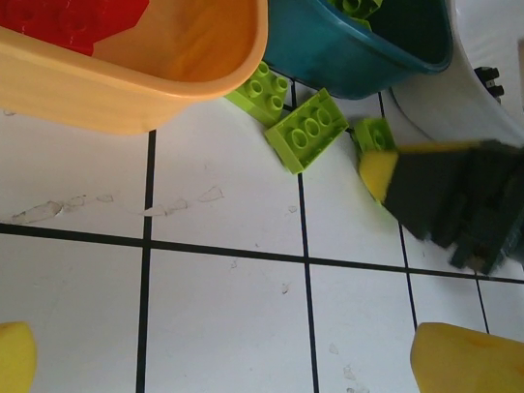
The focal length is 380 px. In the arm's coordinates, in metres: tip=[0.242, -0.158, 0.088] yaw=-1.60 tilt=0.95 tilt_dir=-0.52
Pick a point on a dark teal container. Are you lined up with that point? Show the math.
Dark teal container: pixel (318, 46)
Spot straight below the gripper: (114, 338)
Error right in the picture ≈ 0.087 m
Error up in the picture ≈ 0.156 m
Picture right, in the arm's axes = (cos(yaw), sin(yaw)) = (cos(-1.60), sin(-1.60)) = (-0.029, -1.000)
Picture up, in the arm's axes = (-sin(yaw), cos(yaw)) = (1.000, -0.029)
Move = error right × picture right + error up × picture up = 0.087 × (-0.029, -1.000) + 0.156 × (1.000, -0.029) = (0.153, -0.092) m
Goal = tip + move = (0.242, -0.158) + (0.153, -0.092) = (0.395, -0.250) m
Length of the move = √(0.153² + (-0.092)²) = 0.179 m
Lined up (within 0.02 m)? 0.179 ≥ 0.02, so no
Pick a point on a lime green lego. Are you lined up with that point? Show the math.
Lime green lego: pixel (299, 138)
Spot straight below the gripper: (114, 338)
Error right in the picture ≈ 0.104 m
Error up in the picture ≈ 0.118 m
Picture right, in the arm's axes = (cos(yaw), sin(yaw)) = (cos(-1.60), sin(-1.60)) = (-0.029, -1.000)
Picture up, in the arm's axes = (-sin(yaw), cos(yaw)) = (1.000, -0.029)
Move = error right × picture right + error up × picture up = 0.104 × (-0.029, -1.000) + 0.118 × (1.000, -0.029) = (0.115, -0.107) m
Goal = tip + move = (0.242, -0.158) + (0.115, -0.107) = (0.357, -0.265) m
Length of the move = √(0.115² + (-0.107)²) = 0.157 m
Lined up (within 0.02 m)? 0.157 ≥ 0.02, so no
